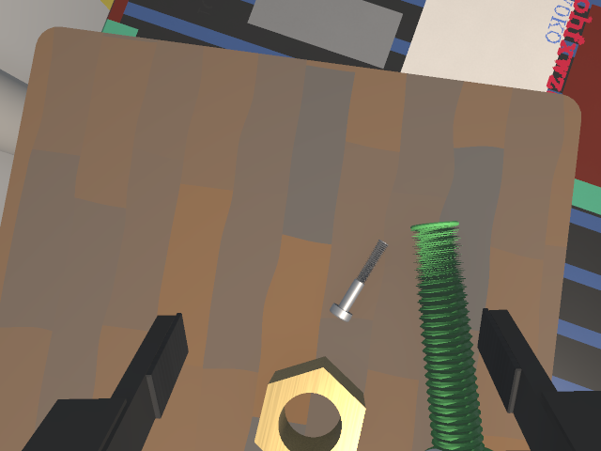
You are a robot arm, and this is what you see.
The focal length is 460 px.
does the bolt located at <358, 285> sit further than 9 cm away from the lens
Answer yes or no.
Answer: Yes
How far off is the nut located at <316, 381> from whoever took this picture?
Answer: It's about 17.6 cm away.
dist the nut located at <316, 381> to the bolt located at <358, 285>?
Answer: 4.2 cm or so.
What's the distance to the spot at <208, 24> from the camera position?
Answer: About 21.3 cm.
Quick one: depth of the spot at <410, 205>?
Answer: Roughly 19.7 cm from the viewpoint.
